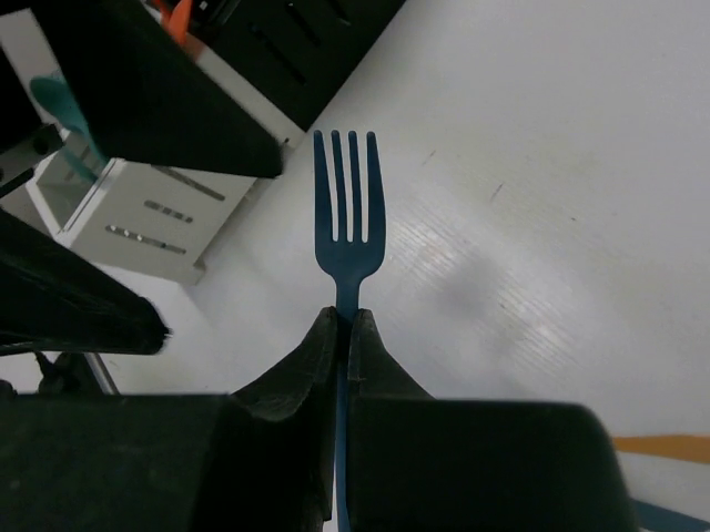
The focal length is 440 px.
Of the spot at (220, 218) and the spot at (423, 407), the more remote from the camera is the spot at (220, 218).
The z-distance from the camera to the spot at (649, 451) is 24.8 centimetres.
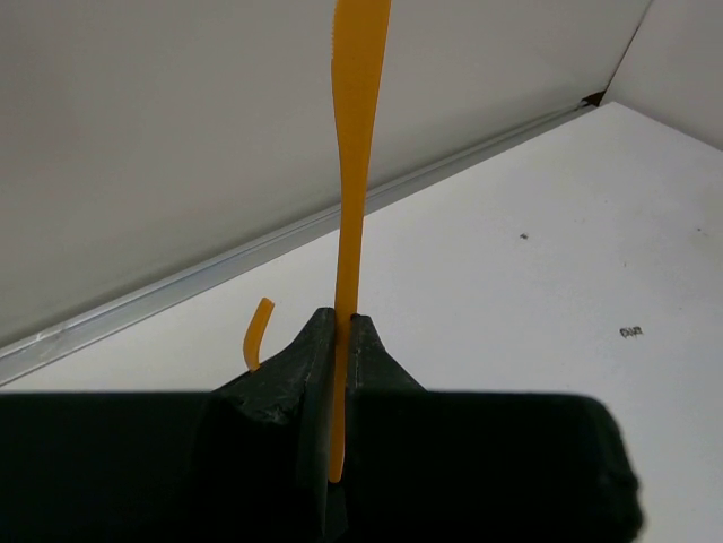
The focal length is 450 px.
Of the spot at (710, 421) and the spot at (574, 287), the more remote from the camera is the spot at (574, 287).
The z-distance from the camera to the spot at (530, 337) is 46.5 centimetres.
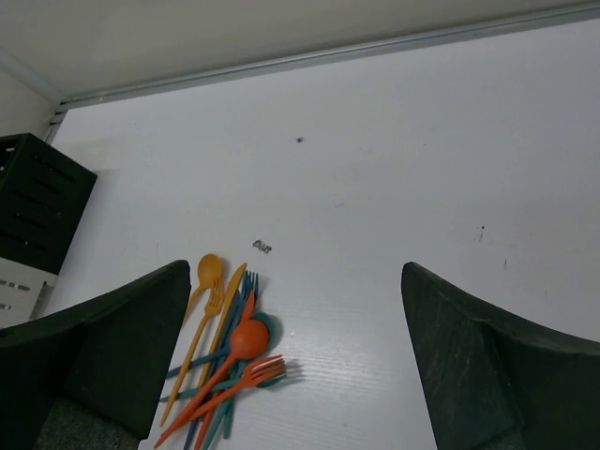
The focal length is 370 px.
Of the spot at (448, 402) and the spot at (554, 341), the more remote from the camera is the spot at (448, 402).
The z-distance from the camera to the spot at (488, 414) is 7.7 centimetres.
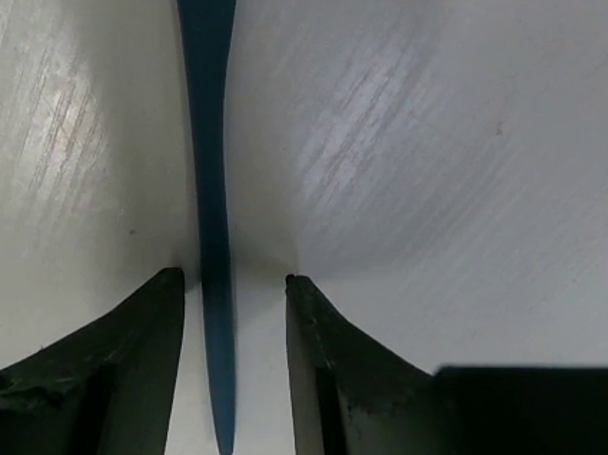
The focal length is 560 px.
Of the spot at (602, 193) and the spot at (3, 125), the more remote from the camera is the spot at (602, 193).
The z-distance from the camera to the spot at (339, 186) is 14.0 centimetres.
